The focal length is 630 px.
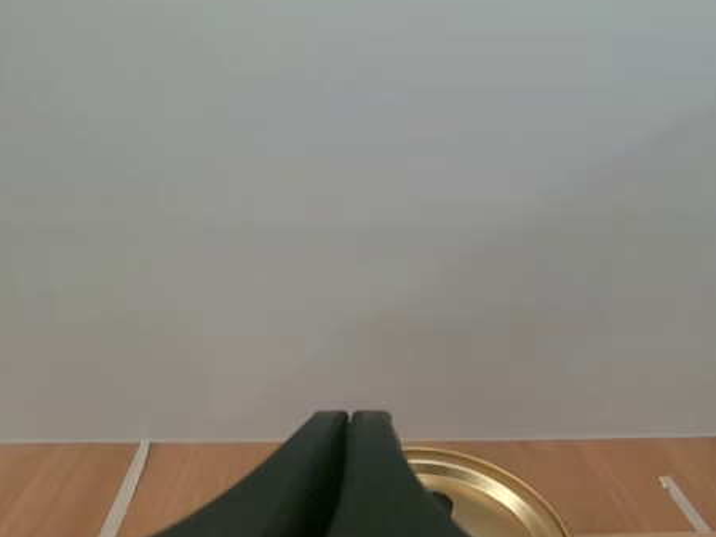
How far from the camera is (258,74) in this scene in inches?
17.77

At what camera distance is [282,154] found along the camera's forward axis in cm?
47.5

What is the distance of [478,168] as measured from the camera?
0.48 metres

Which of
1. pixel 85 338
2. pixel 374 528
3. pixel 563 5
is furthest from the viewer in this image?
pixel 85 338

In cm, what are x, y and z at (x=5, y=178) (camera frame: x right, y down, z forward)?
(-25.5, -6.6, 47.6)

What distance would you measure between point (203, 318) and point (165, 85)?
0.604ft

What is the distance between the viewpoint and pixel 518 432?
0.57 meters

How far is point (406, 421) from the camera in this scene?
56.1 cm

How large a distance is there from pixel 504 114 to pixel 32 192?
0.35 metres

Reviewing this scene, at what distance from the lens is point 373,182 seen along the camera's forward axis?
485mm

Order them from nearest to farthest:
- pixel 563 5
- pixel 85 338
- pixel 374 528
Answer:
pixel 374 528, pixel 563 5, pixel 85 338

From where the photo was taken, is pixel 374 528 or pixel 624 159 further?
pixel 624 159

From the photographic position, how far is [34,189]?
1.574 feet

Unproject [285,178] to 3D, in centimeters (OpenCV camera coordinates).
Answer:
(-5.4, -6.9, 48.2)

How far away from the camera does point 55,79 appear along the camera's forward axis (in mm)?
449

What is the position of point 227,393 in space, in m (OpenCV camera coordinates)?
(-0.111, 0.108, 0.547)

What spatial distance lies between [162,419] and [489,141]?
0.36m

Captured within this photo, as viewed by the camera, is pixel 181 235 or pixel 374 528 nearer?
pixel 374 528

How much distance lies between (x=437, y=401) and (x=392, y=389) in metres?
0.04

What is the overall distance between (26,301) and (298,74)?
28.0cm

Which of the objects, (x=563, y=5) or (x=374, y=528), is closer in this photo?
(x=374, y=528)

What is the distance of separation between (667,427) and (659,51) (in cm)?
34.7

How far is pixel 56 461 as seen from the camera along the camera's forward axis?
20.98 inches
